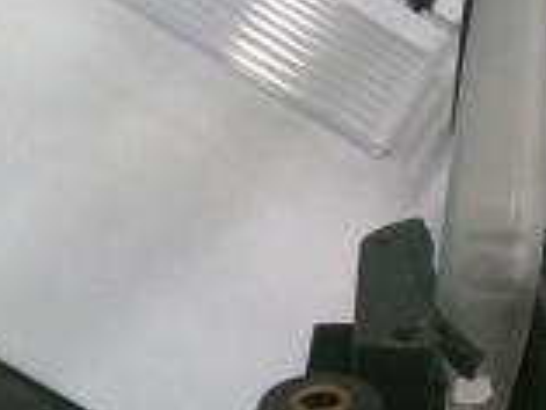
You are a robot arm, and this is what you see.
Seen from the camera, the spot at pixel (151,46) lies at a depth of 335 mm.
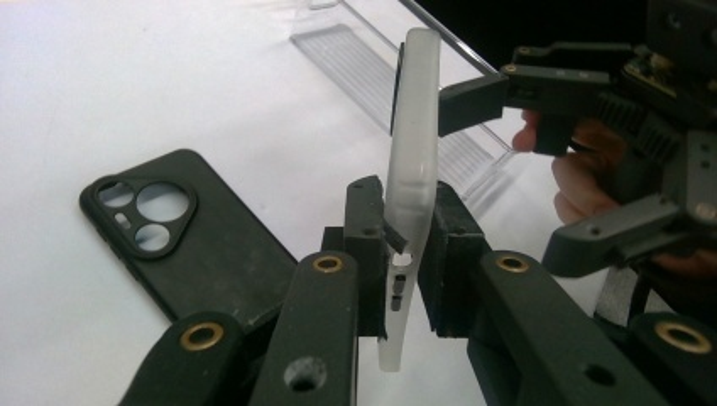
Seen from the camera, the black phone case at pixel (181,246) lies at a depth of 214 mm.
